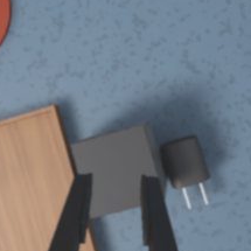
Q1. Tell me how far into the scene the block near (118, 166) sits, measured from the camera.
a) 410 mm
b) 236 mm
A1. b

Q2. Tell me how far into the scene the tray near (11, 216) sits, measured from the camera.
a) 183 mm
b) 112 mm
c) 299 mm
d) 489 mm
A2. c

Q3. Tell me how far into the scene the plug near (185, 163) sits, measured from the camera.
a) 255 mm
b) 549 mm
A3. a

